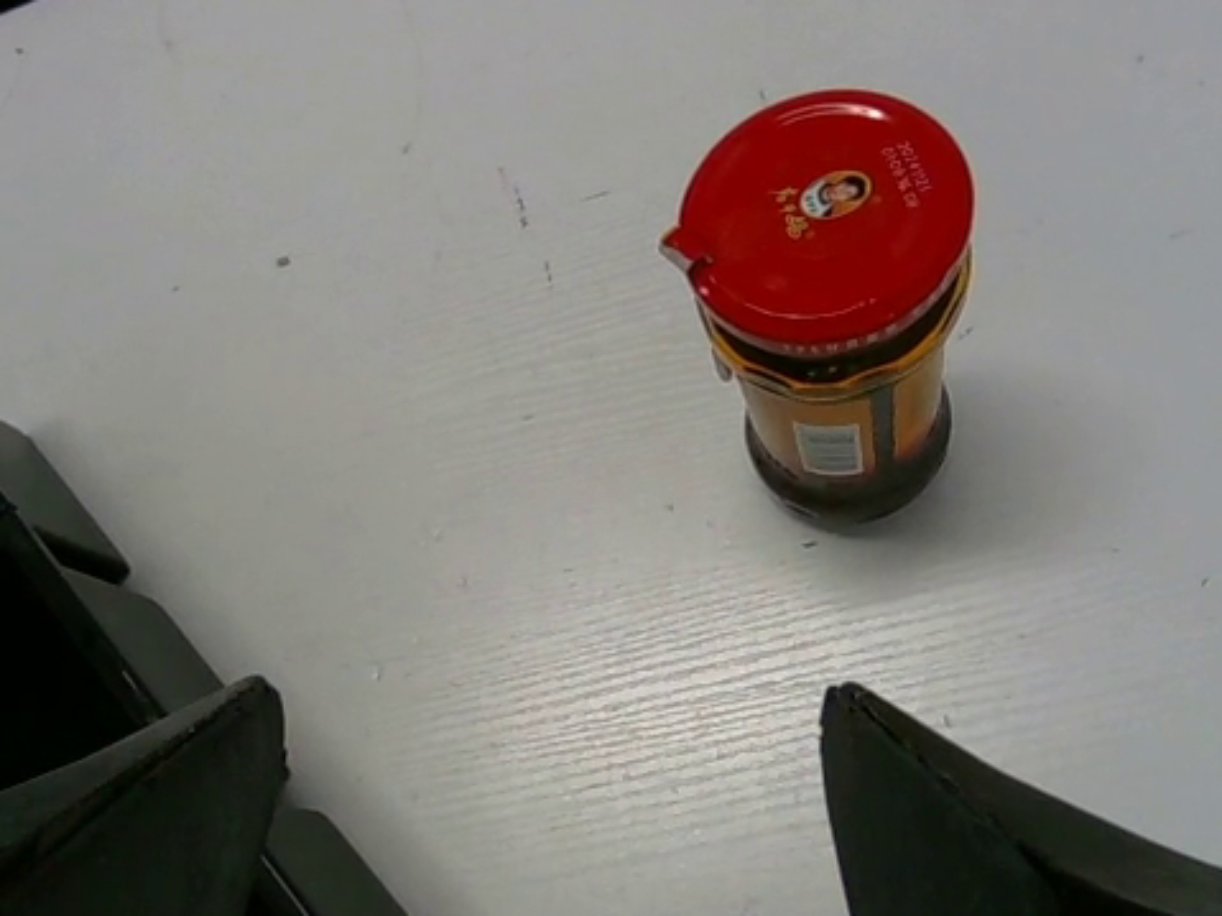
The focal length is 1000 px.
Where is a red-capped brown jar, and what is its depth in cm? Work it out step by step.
Pixel: (827, 274)
Opposite edges: (693, 293), (963, 305)
Size in pixels = √((963 − 693)² + (305 − 293)²) = 270 px
Actual size ≈ 6.4 cm
Distance from the camera = focal length × actual size / size in pixels = 1000 × 6.4 / 270 = 23.7 cm
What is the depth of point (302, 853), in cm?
31.2
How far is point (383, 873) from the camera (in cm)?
35.5
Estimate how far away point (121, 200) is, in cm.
48.0
